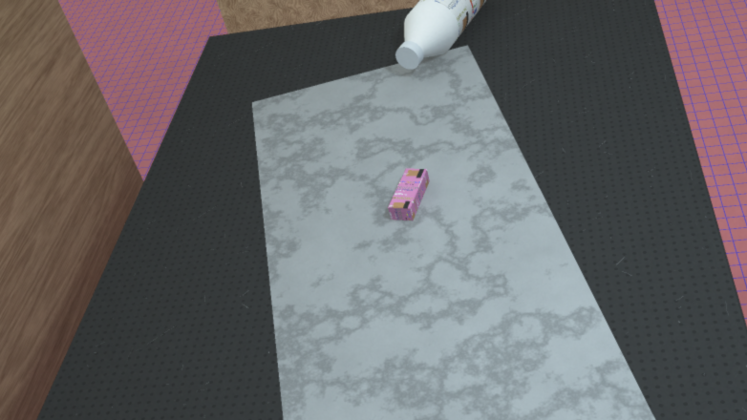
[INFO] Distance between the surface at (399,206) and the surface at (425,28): 0.283 metres
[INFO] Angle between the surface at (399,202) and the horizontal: 2°
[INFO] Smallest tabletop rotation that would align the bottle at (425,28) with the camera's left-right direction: 62°
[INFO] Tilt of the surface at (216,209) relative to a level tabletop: 0°
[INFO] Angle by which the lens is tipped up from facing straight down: 52°
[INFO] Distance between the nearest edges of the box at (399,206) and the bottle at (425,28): 0.185 metres
